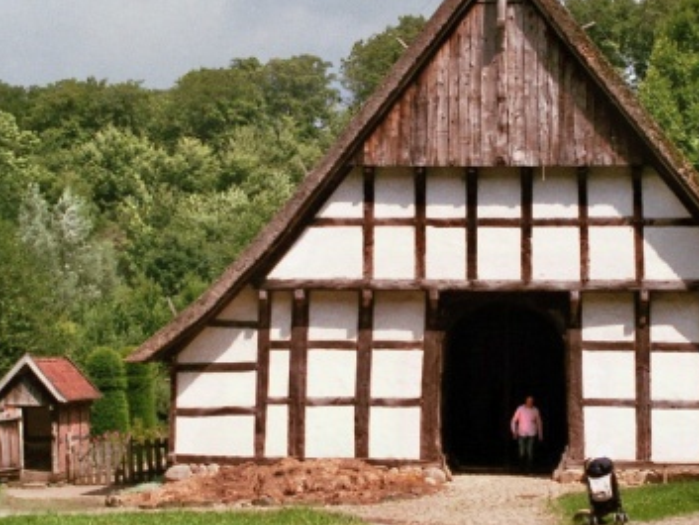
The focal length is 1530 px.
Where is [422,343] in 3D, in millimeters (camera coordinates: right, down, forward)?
(1340, 1486, 28024)

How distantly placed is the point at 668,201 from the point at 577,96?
2.51 metres

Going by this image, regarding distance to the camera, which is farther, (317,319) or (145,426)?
(145,426)

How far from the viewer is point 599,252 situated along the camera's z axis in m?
27.7

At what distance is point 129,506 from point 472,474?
6.89m

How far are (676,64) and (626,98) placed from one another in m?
23.8

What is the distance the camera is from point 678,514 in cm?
2299

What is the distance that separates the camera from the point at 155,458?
33682 mm

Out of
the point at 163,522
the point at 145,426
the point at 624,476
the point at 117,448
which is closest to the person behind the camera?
the point at 163,522

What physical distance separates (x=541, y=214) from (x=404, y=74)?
11.7 feet

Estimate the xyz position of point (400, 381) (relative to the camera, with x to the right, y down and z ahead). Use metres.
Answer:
(0.94, 2.17, 27.98)

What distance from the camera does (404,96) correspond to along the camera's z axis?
28008 millimetres

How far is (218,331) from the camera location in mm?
28407

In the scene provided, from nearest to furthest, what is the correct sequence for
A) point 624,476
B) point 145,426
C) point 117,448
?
1. point 624,476
2. point 117,448
3. point 145,426

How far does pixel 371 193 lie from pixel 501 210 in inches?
95.2

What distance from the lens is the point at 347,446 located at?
2786 centimetres

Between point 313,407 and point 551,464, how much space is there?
20.2 feet

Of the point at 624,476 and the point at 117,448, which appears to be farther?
the point at 117,448

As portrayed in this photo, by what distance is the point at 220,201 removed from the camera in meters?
72.5

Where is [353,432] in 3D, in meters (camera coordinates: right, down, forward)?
(0.07, 3.10, 27.90)

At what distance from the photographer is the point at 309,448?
28.0 m

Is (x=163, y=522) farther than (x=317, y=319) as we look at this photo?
No

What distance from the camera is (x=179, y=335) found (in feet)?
91.4
